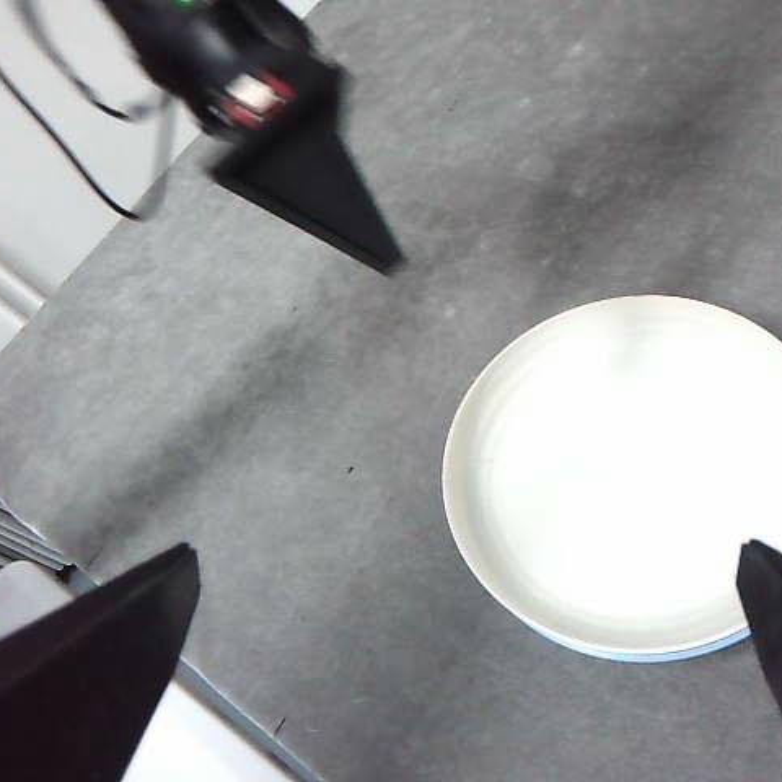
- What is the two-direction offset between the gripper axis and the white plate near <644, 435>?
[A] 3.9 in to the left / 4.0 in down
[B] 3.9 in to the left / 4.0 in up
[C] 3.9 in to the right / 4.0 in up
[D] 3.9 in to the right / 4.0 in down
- [D] 3.9 in to the right / 4.0 in down
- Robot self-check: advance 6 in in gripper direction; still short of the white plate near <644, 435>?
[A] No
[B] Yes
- [B] Yes
